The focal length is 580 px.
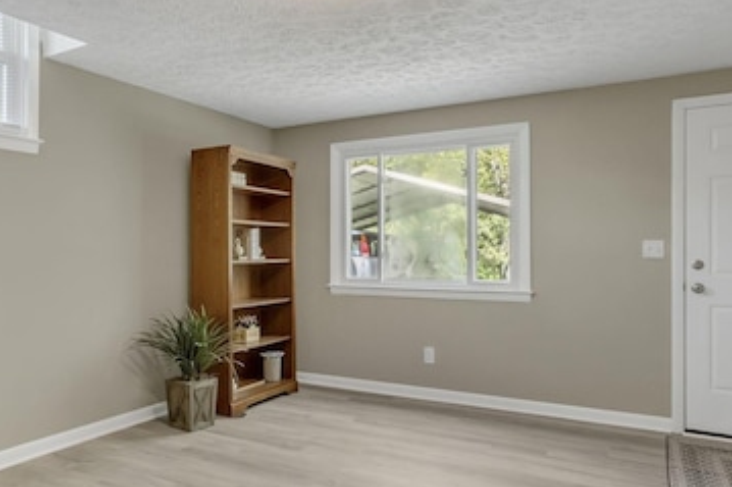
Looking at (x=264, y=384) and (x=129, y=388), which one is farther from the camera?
(x=264, y=384)

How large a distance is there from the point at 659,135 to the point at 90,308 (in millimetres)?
3855

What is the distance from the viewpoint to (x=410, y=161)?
16.2 ft

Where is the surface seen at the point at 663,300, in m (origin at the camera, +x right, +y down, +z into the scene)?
(1.90, 0.38, 4.11)

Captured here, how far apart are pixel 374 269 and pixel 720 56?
8.91 ft

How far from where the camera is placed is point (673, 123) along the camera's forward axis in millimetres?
4085

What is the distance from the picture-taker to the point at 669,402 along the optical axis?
4086mm

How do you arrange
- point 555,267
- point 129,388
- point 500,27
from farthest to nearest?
point 555,267
point 129,388
point 500,27

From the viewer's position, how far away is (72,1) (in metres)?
2.49

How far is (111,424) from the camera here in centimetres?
356

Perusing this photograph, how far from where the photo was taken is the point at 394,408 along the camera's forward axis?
14.5ft

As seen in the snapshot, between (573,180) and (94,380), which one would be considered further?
(573,180)

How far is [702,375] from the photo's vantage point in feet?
13.2

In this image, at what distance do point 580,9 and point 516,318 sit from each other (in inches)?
89.5

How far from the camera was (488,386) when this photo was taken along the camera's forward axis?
4.55 metres

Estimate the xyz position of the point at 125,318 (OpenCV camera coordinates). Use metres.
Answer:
(-1.63, 0.51, 3.70)

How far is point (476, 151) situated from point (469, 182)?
0.24 m

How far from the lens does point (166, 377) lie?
4.02 meters

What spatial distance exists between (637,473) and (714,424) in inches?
40.7

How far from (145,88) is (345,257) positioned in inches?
86.5

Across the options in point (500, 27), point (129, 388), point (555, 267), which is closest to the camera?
point (500, 27)

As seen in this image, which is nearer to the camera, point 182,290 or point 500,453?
point 500,453

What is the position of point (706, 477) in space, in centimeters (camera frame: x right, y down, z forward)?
(173, 122, 329)
